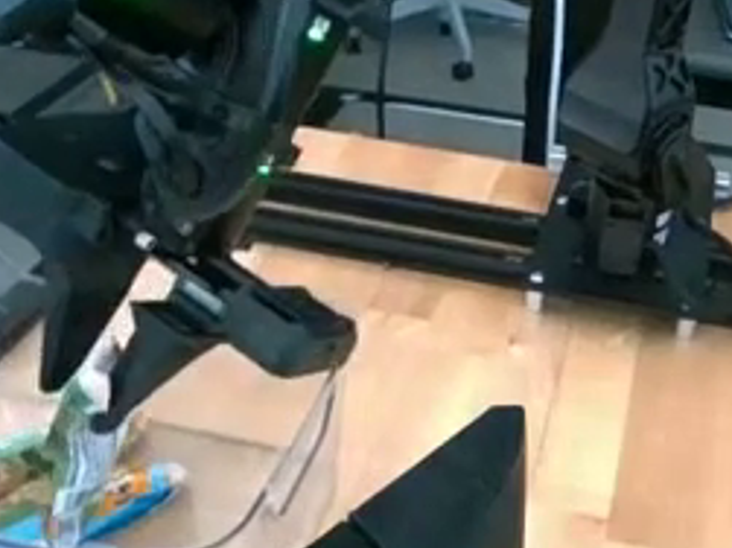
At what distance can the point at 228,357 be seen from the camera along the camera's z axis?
62.6 cm

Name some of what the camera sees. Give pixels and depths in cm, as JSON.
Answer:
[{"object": "bin floor", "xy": [211, 488], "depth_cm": 53.8}]

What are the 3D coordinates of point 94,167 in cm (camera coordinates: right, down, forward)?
(-10.0, -4.0, 37.9)

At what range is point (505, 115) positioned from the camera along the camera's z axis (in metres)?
2.766

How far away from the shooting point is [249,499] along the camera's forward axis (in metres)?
0.531

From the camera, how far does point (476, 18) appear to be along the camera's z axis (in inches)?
132.25

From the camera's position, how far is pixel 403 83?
2962 mm

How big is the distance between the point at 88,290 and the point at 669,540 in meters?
0.318

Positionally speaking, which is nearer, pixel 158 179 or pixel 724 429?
pixel 158 179

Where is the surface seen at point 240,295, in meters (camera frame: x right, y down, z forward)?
(-0.048, 0.009, 0.388)

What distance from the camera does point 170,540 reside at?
509mm

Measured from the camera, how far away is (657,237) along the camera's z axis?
642mm

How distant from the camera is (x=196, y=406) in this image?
0.589 m

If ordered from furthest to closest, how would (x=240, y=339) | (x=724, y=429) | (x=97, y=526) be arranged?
(x=724, y=429) > (x=97, y=526) > (x=240, y=339)

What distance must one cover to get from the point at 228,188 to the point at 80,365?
0.380 ft

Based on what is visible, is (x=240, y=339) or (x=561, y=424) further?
(x=561, y=424)

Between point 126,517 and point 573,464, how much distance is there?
0.242 metres

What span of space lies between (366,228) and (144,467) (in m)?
0.272
